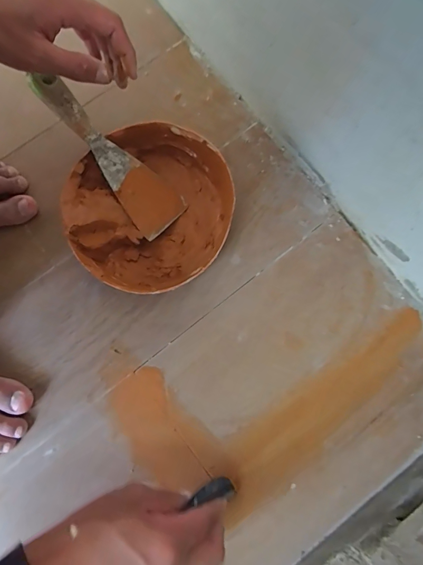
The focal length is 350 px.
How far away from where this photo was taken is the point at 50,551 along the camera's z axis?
0.245 metres

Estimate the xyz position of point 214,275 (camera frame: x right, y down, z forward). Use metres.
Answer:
(0.004, -0.008, 0.401)

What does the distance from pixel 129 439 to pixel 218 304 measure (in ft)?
0.564

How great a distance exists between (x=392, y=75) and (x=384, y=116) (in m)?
0.034

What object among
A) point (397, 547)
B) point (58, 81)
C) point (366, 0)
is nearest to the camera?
point (366, 0)

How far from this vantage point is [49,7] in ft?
0.892

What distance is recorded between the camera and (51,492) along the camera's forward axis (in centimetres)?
35.3

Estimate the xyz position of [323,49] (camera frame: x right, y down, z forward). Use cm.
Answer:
(9.3, -19.3, 28.9)

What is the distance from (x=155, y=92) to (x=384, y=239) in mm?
331

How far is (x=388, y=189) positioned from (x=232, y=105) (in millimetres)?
223

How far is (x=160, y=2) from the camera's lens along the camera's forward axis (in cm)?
45.9

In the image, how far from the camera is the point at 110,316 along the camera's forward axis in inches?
15.43

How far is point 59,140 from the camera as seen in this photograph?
430mm

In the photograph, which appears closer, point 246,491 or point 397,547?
point 397,547

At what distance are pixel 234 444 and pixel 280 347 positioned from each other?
116 mm

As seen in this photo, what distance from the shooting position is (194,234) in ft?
1.327

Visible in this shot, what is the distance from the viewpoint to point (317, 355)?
390mm

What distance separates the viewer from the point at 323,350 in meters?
0.392

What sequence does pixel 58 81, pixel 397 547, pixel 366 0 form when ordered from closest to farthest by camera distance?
1. pixel 366 0
2. pixel 397 547
3. pixel 58 81

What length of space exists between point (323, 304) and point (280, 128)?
215 millimetres

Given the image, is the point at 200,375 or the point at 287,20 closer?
the point at 287,20

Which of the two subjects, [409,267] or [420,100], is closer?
[420,100]

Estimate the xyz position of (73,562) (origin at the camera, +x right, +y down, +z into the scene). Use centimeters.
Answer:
(-9.7, 19.8, 24.5)
